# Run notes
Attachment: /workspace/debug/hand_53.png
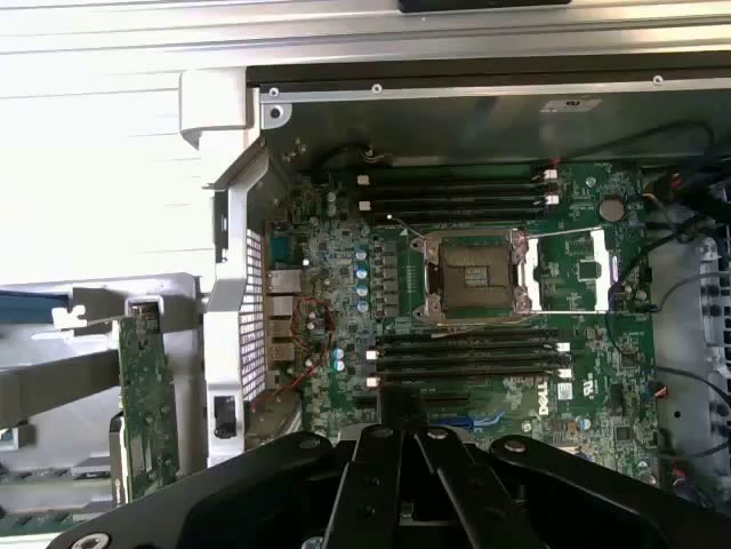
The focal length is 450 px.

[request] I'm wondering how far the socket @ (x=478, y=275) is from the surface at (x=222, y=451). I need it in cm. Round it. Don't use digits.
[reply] Twenty-four centimetres
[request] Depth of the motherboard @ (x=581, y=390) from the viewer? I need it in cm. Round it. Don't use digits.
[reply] Thirty-six centimetres
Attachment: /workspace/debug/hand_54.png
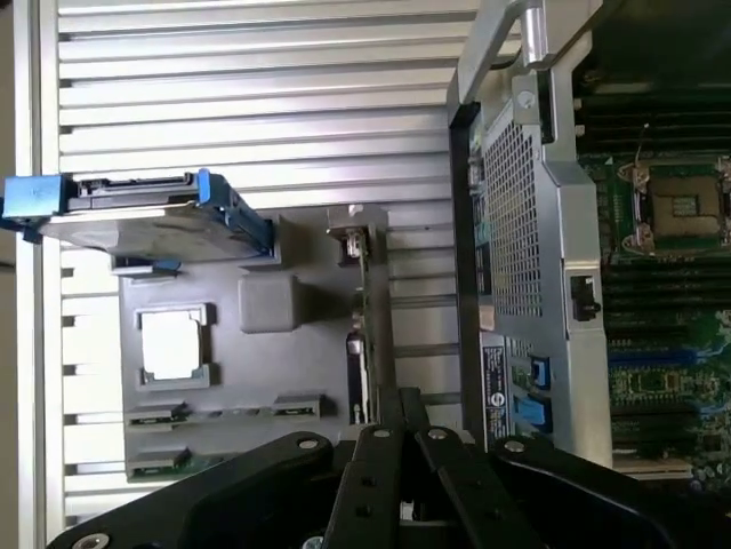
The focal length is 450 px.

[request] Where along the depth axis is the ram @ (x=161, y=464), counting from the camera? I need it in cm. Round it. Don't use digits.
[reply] Thirty-three centimetres
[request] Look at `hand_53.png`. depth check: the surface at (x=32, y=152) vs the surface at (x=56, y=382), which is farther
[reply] The surface at (x=32, y=152)
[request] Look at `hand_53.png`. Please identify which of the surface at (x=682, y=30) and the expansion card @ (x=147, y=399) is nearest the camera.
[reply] The expansion card @ (x=147, y=399)
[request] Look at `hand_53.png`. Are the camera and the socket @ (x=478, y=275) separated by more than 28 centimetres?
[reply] Yes
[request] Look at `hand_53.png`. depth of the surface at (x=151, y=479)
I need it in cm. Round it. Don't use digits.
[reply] Thirty-two centimetres
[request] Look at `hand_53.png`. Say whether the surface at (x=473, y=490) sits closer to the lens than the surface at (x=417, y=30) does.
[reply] Yes
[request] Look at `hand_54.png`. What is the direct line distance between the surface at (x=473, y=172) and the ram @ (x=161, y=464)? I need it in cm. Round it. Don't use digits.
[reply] Thirty-two centimetres
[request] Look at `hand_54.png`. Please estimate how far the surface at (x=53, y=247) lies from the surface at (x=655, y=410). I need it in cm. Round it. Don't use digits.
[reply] Fifty centimetres
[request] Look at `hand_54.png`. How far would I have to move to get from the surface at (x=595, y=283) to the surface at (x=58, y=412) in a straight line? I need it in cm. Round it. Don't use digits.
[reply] Forty centimetres
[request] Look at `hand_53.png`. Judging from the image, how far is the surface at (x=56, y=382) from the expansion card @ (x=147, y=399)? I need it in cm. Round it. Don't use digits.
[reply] Six centimetres
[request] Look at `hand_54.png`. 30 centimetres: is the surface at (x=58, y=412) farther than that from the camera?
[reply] Yes
